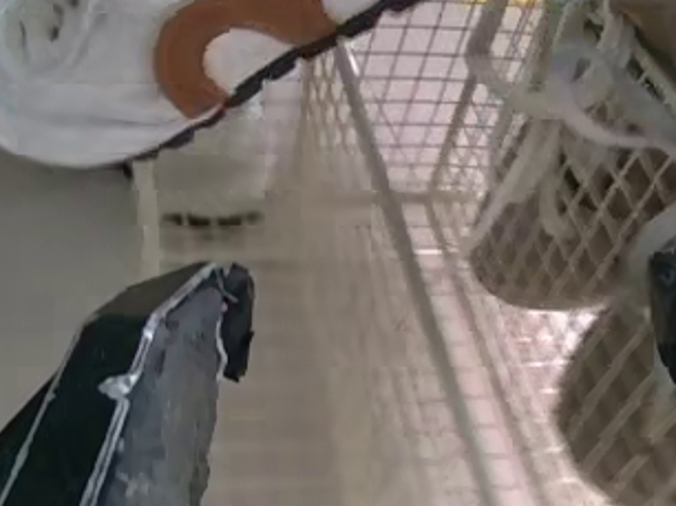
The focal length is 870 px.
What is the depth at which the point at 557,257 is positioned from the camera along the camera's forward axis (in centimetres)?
26.8

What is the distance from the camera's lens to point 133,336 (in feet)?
0.250

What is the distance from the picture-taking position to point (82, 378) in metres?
0.073

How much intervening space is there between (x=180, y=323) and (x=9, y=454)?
2.1 centimetres

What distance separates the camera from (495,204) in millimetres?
286

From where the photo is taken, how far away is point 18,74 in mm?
204

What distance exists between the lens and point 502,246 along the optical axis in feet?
0.958

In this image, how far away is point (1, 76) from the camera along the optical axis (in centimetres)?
20.6

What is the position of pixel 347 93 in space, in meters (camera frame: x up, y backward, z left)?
(0.062, -0.334, -0.003)

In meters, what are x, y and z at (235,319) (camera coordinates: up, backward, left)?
(-0.008, -0.104, 0.012)

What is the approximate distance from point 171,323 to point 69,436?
0.056 ft

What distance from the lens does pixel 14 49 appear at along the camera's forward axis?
20.0 cm

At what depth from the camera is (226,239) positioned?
39.9cm

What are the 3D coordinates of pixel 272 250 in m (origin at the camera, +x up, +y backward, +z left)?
(0.001, -0.398, 0.031)
